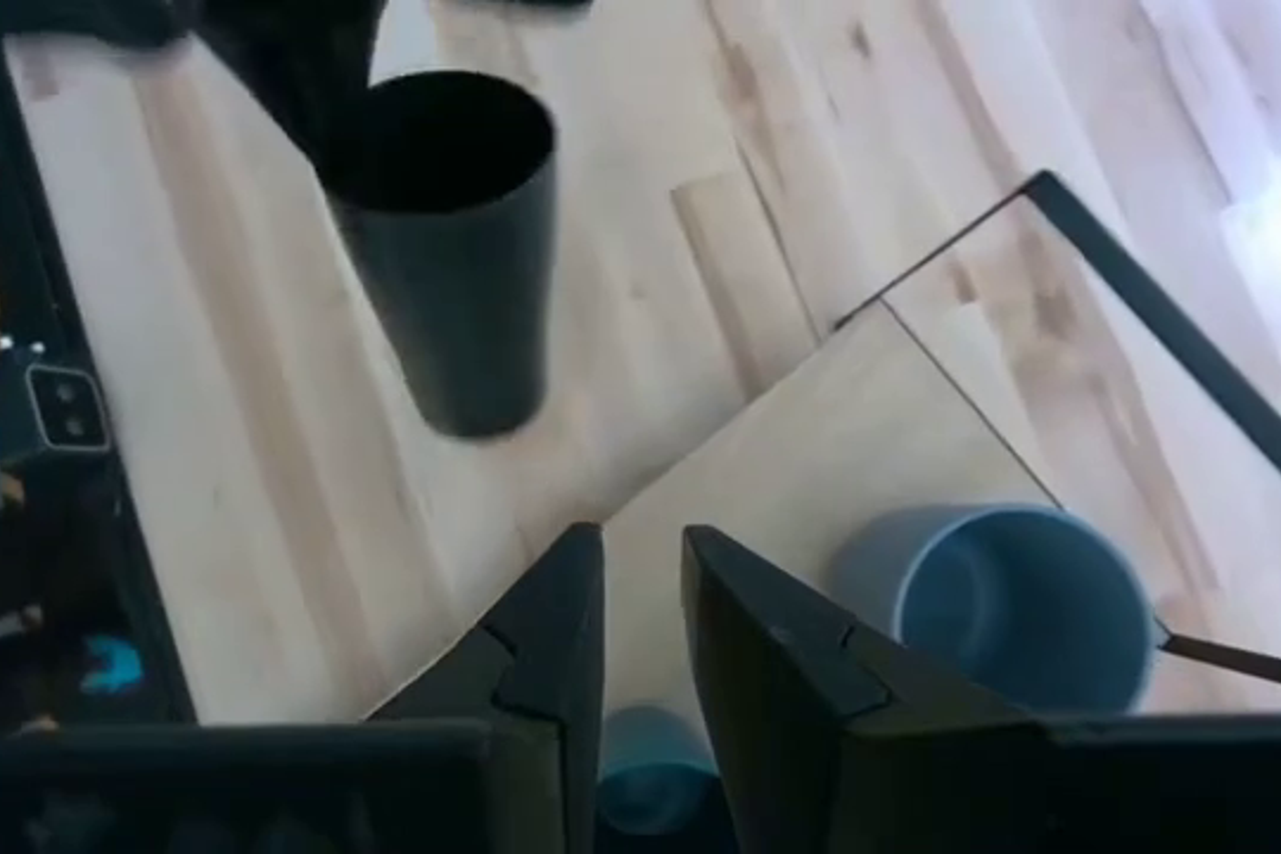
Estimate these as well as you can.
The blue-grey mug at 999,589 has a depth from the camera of thirty-two centimetres.
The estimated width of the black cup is six centimetres.
